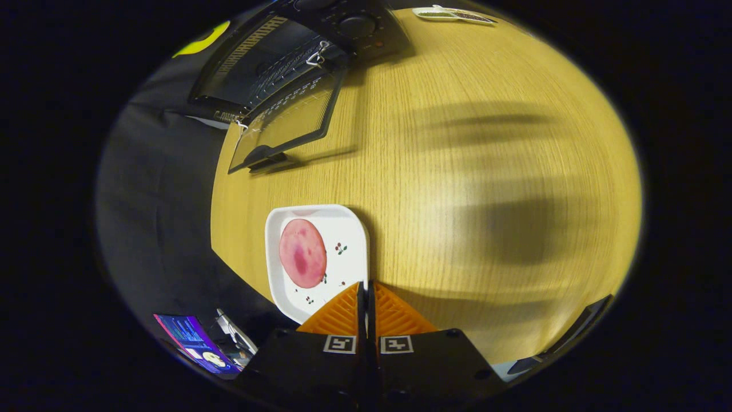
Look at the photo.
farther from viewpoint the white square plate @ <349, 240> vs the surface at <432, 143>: white square plate @ <349, 240>
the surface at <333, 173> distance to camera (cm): 18.4
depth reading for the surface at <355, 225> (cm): 16.2
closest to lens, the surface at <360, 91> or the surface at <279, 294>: surface at <360, 91>
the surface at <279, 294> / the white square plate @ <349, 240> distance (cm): 14.2
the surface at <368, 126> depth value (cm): 16.0
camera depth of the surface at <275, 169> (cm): 24.6
